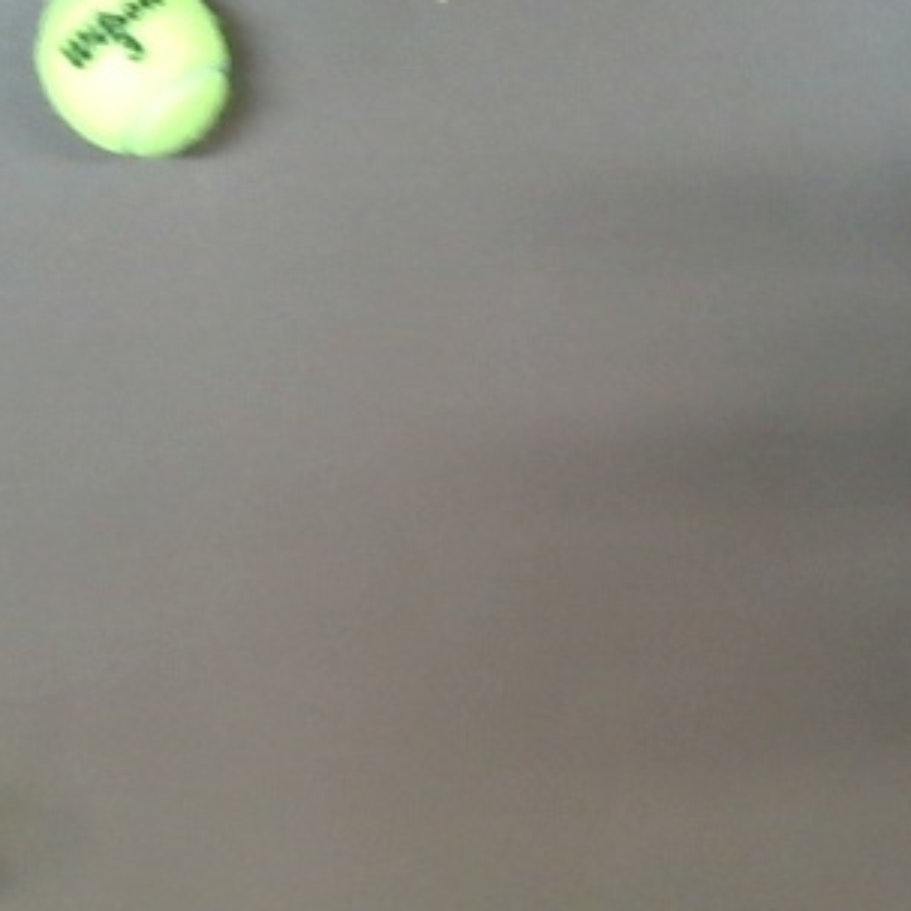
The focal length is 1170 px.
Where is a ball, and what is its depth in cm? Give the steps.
Pixel: (133, 61)
Edge pixels: (34, 58), (226, 58)
Apparent size = 226 - 34 = 192 px
Real size: about 7.1 cm
Distance from the camera = focal length * real size / apparent size = 1170 * 7.1 / 192 = 43.3 cm
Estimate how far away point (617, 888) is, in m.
0.654
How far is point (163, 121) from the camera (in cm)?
44.0
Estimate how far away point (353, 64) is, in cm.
48.3
